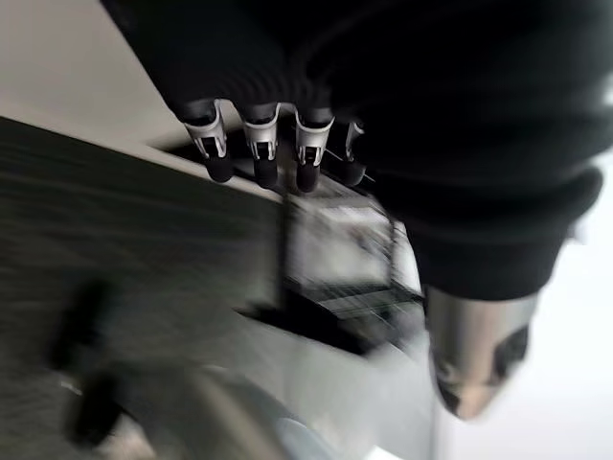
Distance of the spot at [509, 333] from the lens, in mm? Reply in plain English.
The camera is 89 mm from the spot at [509, 333].

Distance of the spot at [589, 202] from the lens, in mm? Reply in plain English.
The camera is 56 mm from the spot at [589, 202].

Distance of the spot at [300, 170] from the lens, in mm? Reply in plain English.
The camera is 184 mm from the spot at [300, 170].

